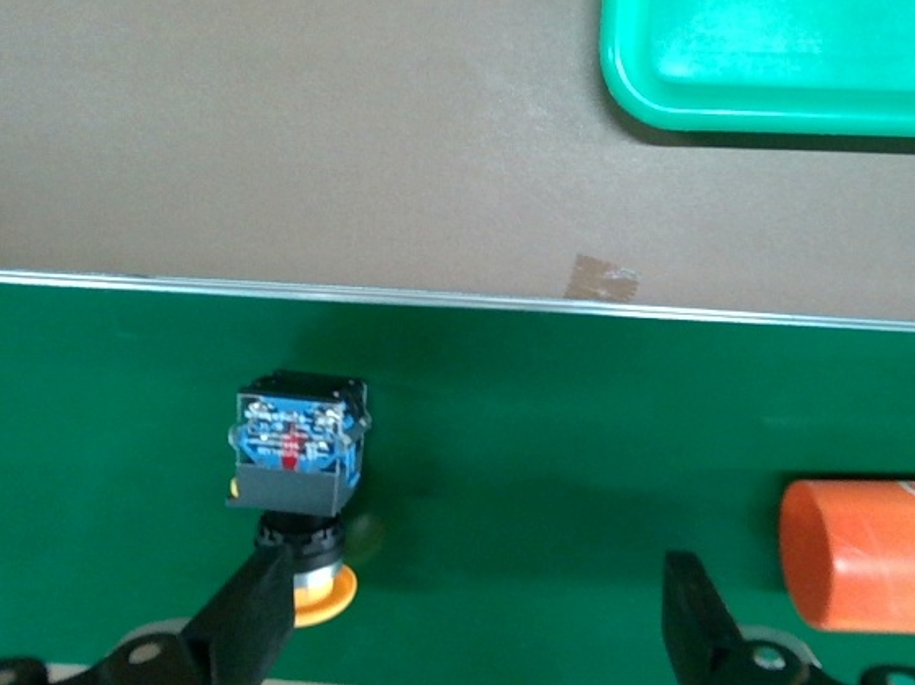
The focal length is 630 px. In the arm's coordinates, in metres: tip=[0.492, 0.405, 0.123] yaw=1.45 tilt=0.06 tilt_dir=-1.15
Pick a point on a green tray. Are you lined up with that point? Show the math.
Green tray: pixel (883, 38)
Spot straight below the gripper: (502, 481)
Gap right in the picture ≈ 0.152 m
Gap up in the picture ≈ 0.164 m
Picture right, in the arm's axes = (cos(yaw), sin(yaw)) = (cos(1.45), sin(1.45)) = (0.121, 0.993)
Picture up, in the arm's axes = (-sin(yaw), cos(yaw)) = (-0.993, 0.121)
Move = gap right · picture right + gap up · picture up = 0.152 · (0.121, 0.993) + 0.164 · (-0.993, 0.121) = (-0.144, 0.171) m
New position = tip + move = (0.492, 0.405) + (-0.144, 0.171) = (0.348, 0.576) m
Length of the move = √((-0.144)² + 0.171²) = 0.224 m
Lined up (within 0.02 m)? 0.224 ≥ 0.02, so no
